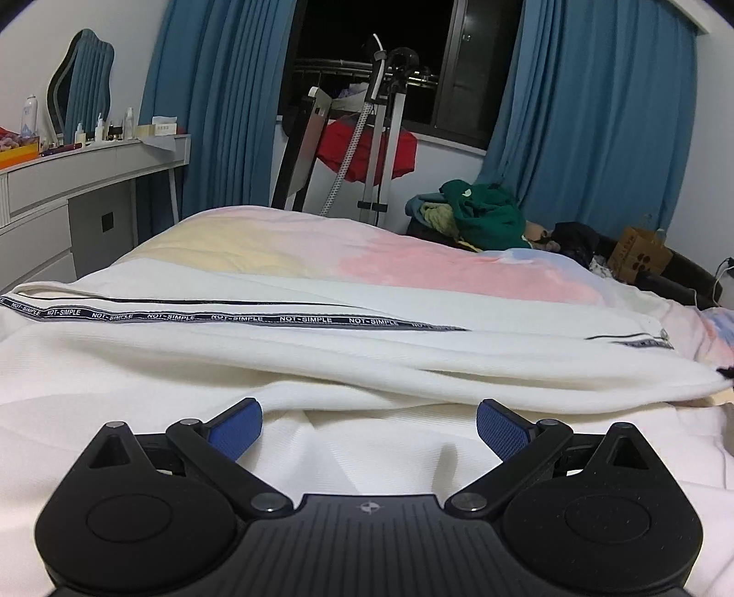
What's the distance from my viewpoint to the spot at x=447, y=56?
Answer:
About 148 cm
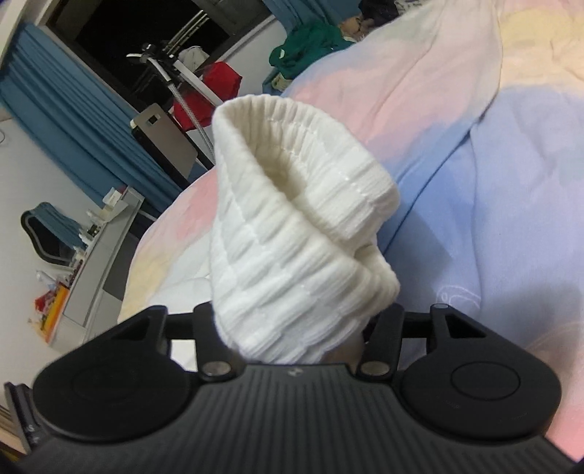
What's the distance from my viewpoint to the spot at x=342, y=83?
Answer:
About 39 cm
